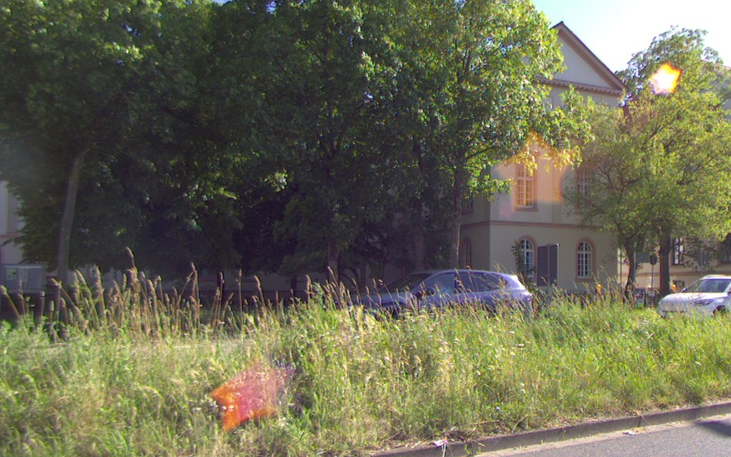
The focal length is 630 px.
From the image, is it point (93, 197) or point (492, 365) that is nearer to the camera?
point (492, 365)

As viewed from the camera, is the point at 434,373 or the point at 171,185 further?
the point at 171,185

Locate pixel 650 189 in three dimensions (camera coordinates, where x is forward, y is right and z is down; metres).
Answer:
(30.25, 14.08, -1.86)

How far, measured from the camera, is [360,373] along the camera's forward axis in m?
5.95

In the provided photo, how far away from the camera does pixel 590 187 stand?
103 ft

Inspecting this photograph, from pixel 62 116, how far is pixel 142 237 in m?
8.91

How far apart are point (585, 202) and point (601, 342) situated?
24.5m

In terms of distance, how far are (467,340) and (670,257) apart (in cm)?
4895

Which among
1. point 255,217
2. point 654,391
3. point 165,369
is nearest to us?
point 165,369

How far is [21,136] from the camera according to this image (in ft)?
73.4

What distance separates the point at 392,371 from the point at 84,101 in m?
18.0

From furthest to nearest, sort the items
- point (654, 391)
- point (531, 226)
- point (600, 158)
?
point (531, 226)
point (600, 158)
point (654, 391)

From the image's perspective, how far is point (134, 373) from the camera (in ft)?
17.9

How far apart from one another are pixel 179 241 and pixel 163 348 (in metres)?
22.5

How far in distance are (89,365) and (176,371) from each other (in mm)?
665

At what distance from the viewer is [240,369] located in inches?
207

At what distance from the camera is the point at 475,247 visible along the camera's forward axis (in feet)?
116

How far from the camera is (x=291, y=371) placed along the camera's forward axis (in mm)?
5770

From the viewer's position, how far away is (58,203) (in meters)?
25.0

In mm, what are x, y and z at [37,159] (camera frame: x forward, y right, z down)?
(20608, -9974, -1993)

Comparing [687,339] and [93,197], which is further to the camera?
[93,197]

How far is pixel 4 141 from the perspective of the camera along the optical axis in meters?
21.4

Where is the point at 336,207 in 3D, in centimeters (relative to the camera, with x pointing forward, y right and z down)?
(2288, -98, -70)
